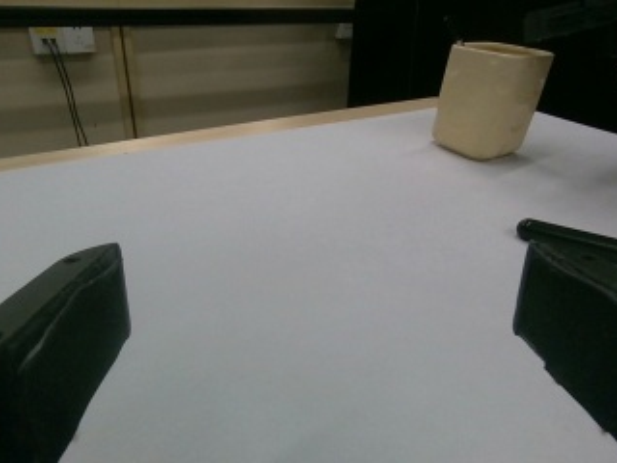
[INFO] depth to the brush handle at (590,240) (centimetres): 31.5
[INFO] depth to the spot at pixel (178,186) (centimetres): 36.1
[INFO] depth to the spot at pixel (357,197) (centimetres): 37.0
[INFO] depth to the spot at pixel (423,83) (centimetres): 147.0
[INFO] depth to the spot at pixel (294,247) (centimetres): 29.6
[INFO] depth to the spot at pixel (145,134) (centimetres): 149.8
